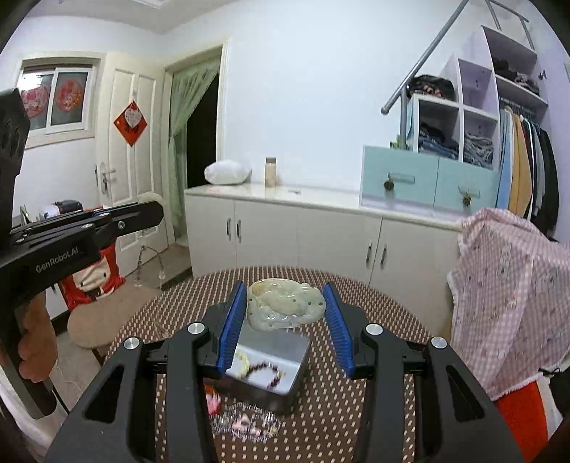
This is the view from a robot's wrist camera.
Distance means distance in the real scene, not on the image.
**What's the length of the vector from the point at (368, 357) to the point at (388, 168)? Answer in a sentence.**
I get 1.025 m.

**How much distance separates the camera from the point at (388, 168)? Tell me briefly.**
Roughly 0.925 m from the viewpoint.

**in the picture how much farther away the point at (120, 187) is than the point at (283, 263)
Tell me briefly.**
Roughly 0.337 m.

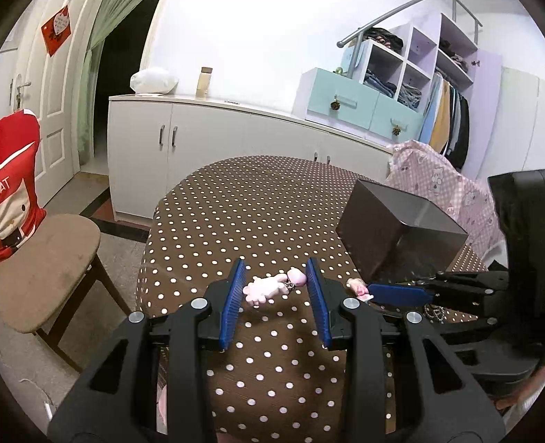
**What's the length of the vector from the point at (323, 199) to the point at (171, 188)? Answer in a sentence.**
I get 0.934 m.

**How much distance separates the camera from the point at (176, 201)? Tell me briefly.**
Roughly 0.218 m from the viewpoint.

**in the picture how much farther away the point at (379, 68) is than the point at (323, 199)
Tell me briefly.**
Roughly 0.706 m.

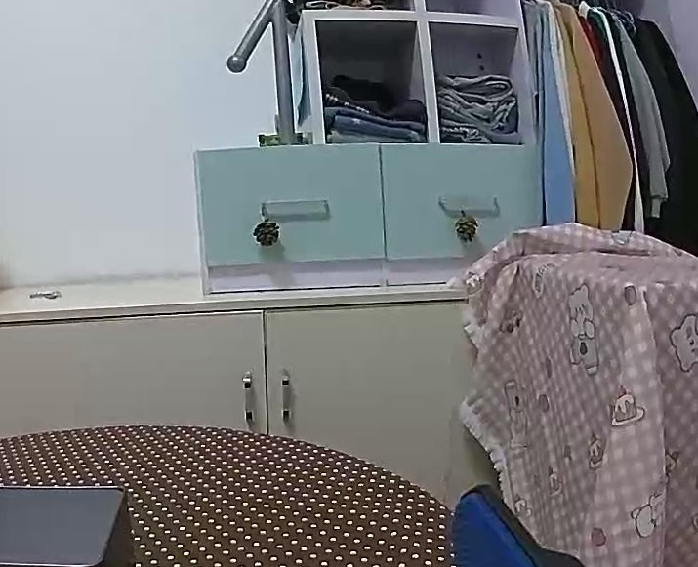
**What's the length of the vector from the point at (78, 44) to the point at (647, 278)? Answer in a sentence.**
I get 1.441 m.

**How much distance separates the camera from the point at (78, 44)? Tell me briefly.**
Roughly 1.418 m from the viewpoint.

